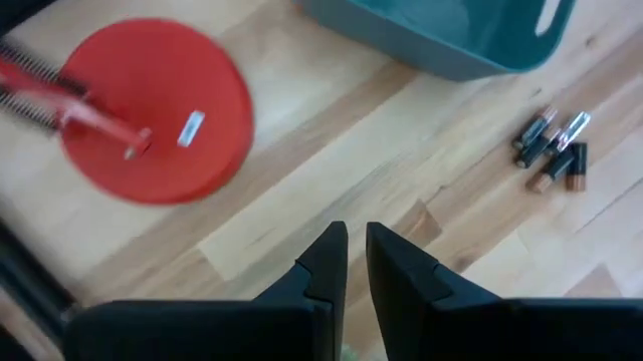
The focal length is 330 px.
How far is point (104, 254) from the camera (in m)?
0.272
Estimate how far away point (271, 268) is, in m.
0.289
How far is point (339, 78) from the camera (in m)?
0.289
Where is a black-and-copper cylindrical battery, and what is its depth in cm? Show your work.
Pixel: (577, 170)
Edges: (575, 192), (578, 142)
Size in pixels = √((578 − 575)² + (192 − 142)²) = 50 px
True size ≈ 4.7 cm
Depth = focal length × true size / size in pixels = 330 × 4.7 / 50 = 31.0 cm
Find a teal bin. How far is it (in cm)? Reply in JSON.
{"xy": [467, 39], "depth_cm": 29.5}
